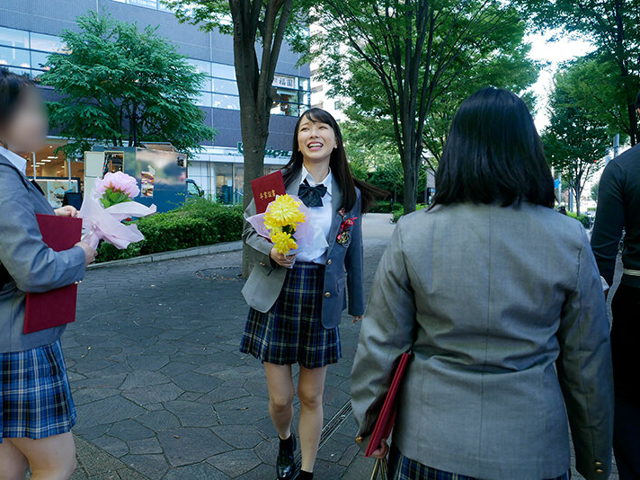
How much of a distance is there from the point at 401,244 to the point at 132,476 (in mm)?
2241

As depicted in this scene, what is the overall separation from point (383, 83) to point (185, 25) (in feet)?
68.1

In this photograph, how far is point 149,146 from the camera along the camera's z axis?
2044 cm

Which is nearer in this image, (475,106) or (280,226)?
(475,106)

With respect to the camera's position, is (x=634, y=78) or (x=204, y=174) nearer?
(x=634, y=78)

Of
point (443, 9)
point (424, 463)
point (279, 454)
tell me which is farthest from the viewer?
point (443, 9)

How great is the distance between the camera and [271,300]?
258cm

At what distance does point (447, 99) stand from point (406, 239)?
16.0 meters

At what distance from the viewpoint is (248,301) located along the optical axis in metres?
2.61

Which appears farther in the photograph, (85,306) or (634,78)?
(634,78)

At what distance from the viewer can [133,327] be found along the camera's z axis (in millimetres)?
5781

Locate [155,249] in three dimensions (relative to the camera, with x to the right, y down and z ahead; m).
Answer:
(-3.79, 0.22, 11.34)

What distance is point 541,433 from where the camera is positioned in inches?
53.9

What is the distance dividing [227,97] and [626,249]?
3073cm

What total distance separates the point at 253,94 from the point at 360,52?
471cm

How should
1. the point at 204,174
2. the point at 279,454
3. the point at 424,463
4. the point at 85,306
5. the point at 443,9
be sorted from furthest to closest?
the point at 204,174 → the point at 443,9 → the point at 85,306 → the point at 279,454 → the point at 424,463

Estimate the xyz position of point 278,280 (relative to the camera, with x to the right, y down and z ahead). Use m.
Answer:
(-0.22, 0.21, 2.58)

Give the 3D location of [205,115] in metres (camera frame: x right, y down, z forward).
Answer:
(-6.69, -7.27, 28.88)

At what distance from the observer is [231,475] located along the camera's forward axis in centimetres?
280

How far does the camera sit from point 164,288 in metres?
8.06

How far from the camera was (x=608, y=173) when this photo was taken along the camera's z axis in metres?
2.31

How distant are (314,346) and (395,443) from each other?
1.08 m

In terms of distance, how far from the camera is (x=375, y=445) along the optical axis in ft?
4.98
